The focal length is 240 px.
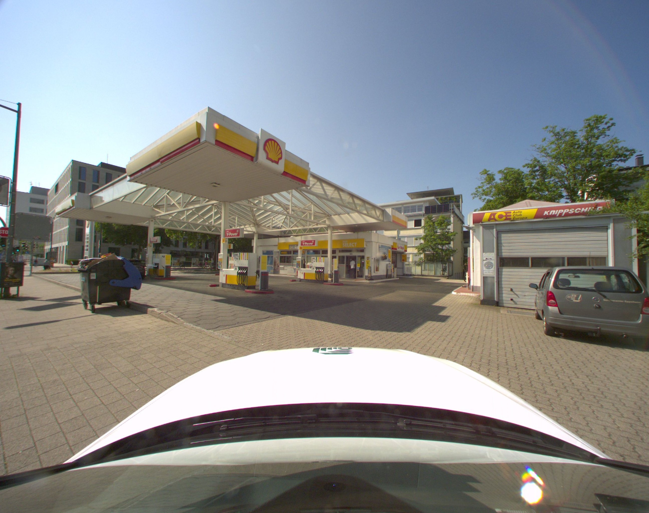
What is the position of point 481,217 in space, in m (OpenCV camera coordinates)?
(8.15, -1.98, 13.01)

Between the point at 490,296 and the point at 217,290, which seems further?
the point at 217,290

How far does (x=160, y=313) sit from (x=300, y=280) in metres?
13.5

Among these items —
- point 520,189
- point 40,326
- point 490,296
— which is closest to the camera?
point 40,326

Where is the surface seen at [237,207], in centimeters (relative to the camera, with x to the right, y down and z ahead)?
(-947, -489, 2528)

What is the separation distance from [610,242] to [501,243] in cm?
296

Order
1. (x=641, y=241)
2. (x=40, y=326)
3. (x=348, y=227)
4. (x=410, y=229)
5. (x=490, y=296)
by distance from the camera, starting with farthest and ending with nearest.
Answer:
(x=410, y=229) → (x=348, y=227) → (x=490, y=296) → (x=641, y=241) → (x=40, y=326)

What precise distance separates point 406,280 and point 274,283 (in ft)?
42.0

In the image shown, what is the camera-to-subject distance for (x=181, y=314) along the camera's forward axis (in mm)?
6337

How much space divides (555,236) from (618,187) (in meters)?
29.5

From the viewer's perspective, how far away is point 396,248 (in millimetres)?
26664

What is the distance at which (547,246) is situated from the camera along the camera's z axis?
8.98m

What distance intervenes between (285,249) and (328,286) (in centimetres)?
1358

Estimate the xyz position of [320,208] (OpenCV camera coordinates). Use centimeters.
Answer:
(-78, -417, 2196)

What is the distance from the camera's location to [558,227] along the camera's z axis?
884 centimetres

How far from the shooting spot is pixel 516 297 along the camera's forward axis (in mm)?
9467

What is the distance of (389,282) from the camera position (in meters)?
19.9

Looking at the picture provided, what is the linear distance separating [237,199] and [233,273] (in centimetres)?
420

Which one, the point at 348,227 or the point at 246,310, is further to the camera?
the point at 348,227

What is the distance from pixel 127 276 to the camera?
23.3 ft

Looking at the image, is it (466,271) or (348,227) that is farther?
(348,227)

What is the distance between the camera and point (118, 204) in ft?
61.2

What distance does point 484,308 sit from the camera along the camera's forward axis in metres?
9.10
